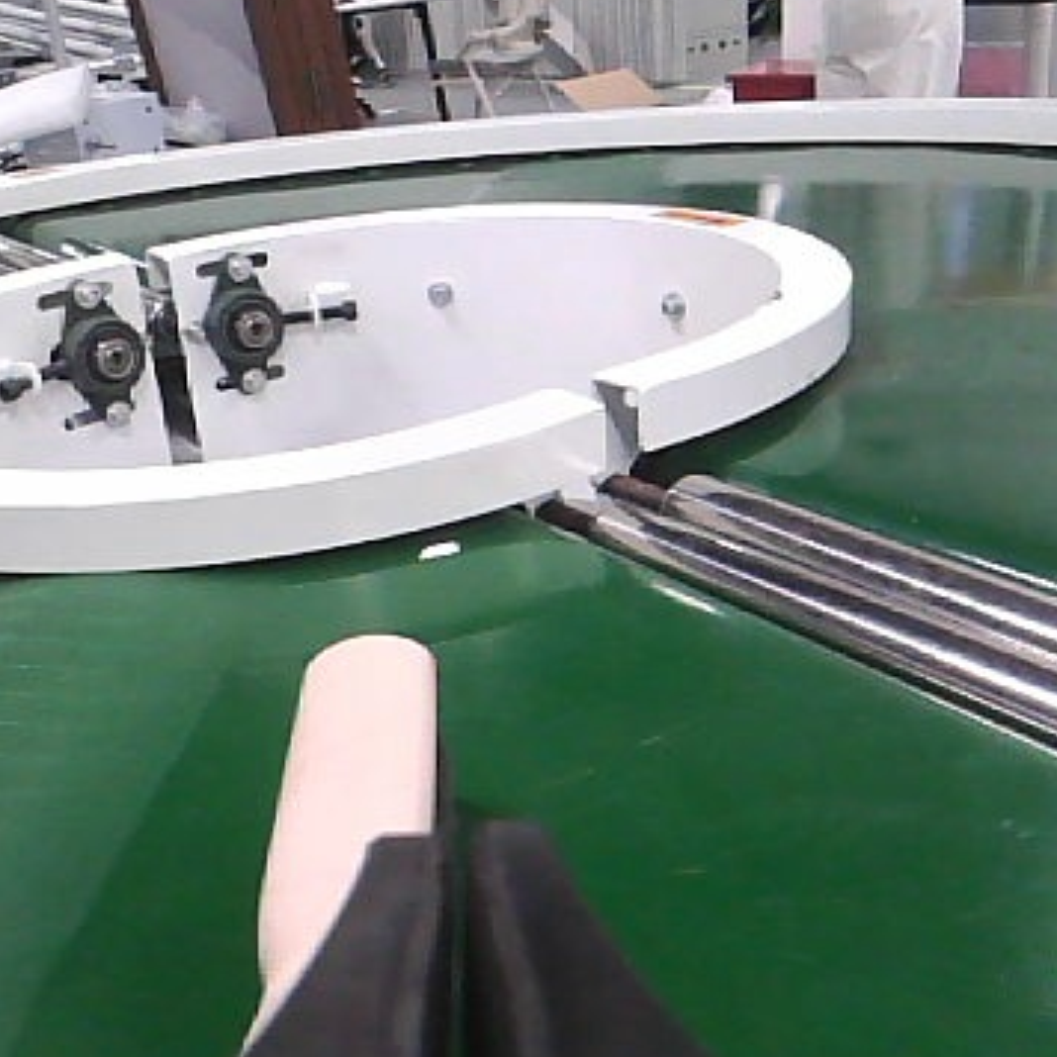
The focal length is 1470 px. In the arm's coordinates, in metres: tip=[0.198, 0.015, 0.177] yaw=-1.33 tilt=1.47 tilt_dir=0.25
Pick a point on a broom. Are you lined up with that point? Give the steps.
Broom: pixel (351, 800)
Spot straight below the gripper: below the picture
Offset right in the picture ≈ -0.030 m
Offset up in the picture ≈ 0.193 m
Picture right, in the arm's axes = (cos(yaw), sin(yaw)) = (cos(-1.33), sin(-1.33)) = (0.238, -0.971)
Picture up, in the arm's axes = (-sin(yaw), cos(yaw)) = (0.971, 0.238)
Move = offset right * picture right + offset up * picture up = -0.030 * (0.238, -0.971) + 0.193 * (0.971, 0.238) = (0.180, 0.075) m
Target = tip + move = (0.198, 0.015) + (0.180, 0.075) = (0.378, 0.090) m
Length of the move = sqrt(0.180^2 + 0.075^2) = 0.195 m
Lined up (within 0.02 m)? 0.195 >= 0.02, so no
